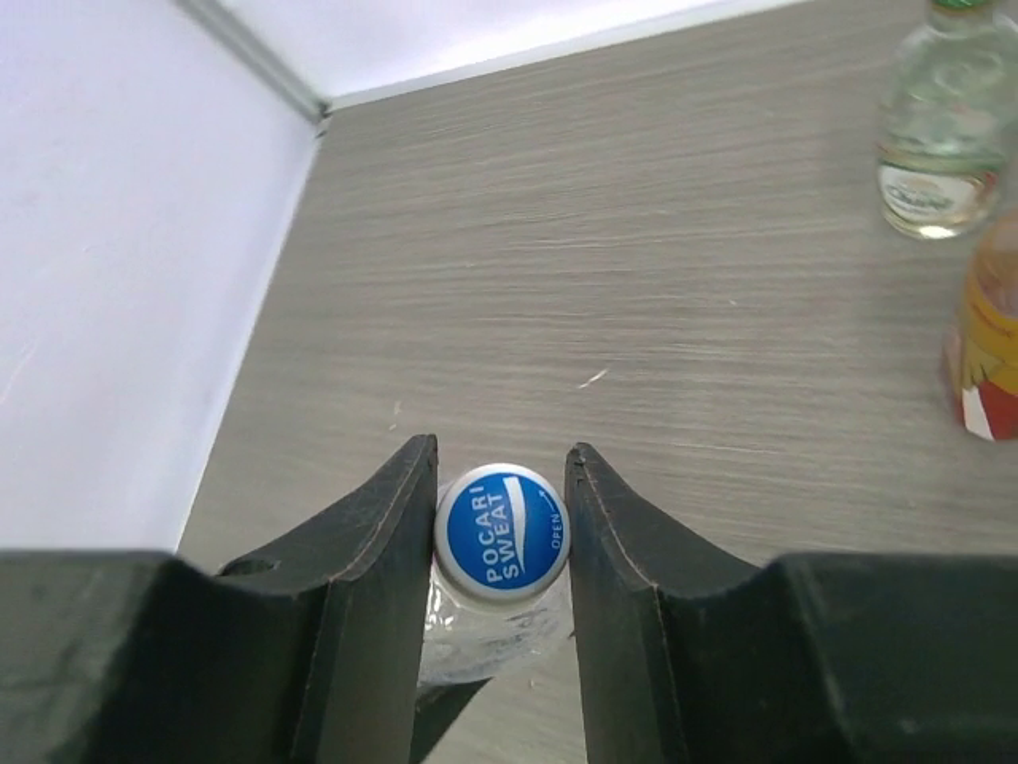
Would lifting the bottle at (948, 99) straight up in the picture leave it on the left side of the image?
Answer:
no
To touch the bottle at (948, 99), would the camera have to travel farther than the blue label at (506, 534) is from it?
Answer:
yes
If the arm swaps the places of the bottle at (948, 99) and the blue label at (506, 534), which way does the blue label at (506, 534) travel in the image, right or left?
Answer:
right
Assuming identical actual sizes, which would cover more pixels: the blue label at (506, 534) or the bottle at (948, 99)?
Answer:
the blue label
